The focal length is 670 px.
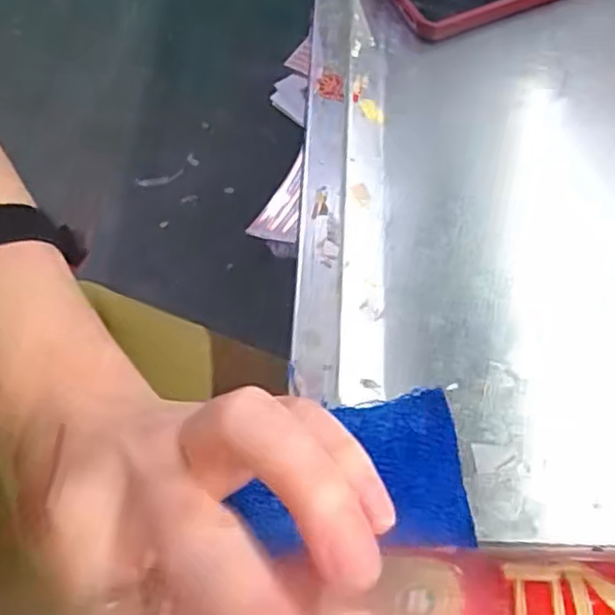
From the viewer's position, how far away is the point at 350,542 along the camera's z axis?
0.157 meters

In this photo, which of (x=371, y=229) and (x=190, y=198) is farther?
(x=190, y=198)

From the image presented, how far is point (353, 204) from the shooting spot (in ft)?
1.159

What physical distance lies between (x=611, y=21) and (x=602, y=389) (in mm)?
250

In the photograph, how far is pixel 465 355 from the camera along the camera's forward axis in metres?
0.321

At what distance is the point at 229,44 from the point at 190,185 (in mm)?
424

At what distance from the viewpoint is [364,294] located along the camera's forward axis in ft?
1.092

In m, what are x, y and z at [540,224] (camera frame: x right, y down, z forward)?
(0.124, -0.044, 0.348)

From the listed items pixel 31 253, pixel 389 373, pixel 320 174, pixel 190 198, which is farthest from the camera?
pixel 190 198

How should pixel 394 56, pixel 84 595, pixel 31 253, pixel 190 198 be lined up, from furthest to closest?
pixel 190 198 > pixel 394 56 > pixel 31 253 > pixel 84 595

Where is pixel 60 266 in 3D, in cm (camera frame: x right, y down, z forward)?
(-10.7, -1.9, 29.8)

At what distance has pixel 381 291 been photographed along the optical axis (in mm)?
335

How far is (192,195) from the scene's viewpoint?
47.28 inches

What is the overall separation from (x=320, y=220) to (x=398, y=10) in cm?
16.0

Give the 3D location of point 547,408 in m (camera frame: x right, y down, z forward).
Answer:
(0.110, 0.046, 0.307)

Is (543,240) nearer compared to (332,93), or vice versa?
(543,240)

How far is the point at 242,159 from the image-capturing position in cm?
126.0

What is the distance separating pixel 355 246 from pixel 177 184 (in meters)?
0.937

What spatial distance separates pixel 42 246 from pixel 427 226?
0.186 meters

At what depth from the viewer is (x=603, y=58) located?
15.51 inches

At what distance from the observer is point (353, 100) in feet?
1.251

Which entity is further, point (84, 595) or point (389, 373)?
point (389, 373)

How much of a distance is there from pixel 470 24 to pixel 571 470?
26.8 centimetres
